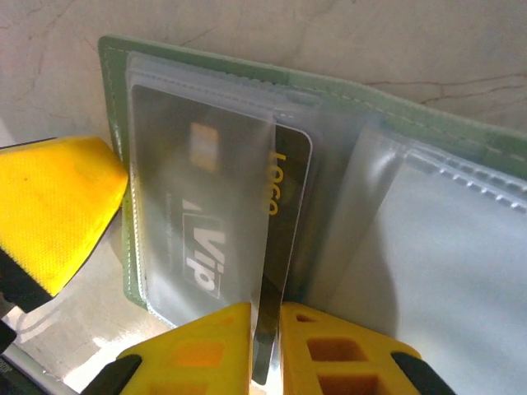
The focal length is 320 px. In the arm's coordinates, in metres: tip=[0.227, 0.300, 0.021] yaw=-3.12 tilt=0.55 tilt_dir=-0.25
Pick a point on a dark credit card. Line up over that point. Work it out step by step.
Dark credit card: at (210, 206)
Spot straight below the gripper: (265, 320)
Gap right in the image ≈ -0.016 m
Gap up in the image ≈ 0.031 m
Image right, in the arm's axes = (cos(yaw), sin(yaw)) = (cos(-3.12), sin(-3.12)) = (-1.000, -0.022)
Image up, in the arm's axes = (-sin(yaw), cos(yaw)) = (0.022, -1.000)
Move = gap right × image right + gap up × image up = -0.016 × (-1.000, -0.022) + 0.031 × (0.022, -1.000) = (0.017, -0.031) m
Goal = tip + move = (0.227, 0.300) + (0.017, -0.031) = (0.244, 0.269) m
Distance to move = √(0.017² + (-0.031)²) = 0.035 m
Lined up before moving (within 0.02 m)? 0.035 ≥ 0.02, so no
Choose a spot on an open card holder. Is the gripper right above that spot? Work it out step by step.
Open card holder: at (395, 109)
Spot straight below the gripper: (265, 320)
Gap right in the image ≈ 0.028 m
Gap up in the image ≈ 0.058 m
Image right, in the arm's axes = (cos(yaw), sin(yaw)) = (cos(-3.12), sin(-3.12)) = (-1.000, -0.022)
Image up, in the arm's axes = (-sin(yaw), cos(yaw)) = (0.022, -1.000)
Move = gap right × image right + gap up × image up = 0.028 × (-1.000, -0.022) + 0.058 × (0.022, -1.000) = (-0.027, -0.059) m
Goal = tip + move = (0.227, 0.300) + (-0.027, -0.059) = (0.200, 0.241) m
Distance to move = √((-0.027)² + (-0.059)²) = 0.065 m
Lined up (within 0.02 m)? 0.065 ≥ 0.02, so no
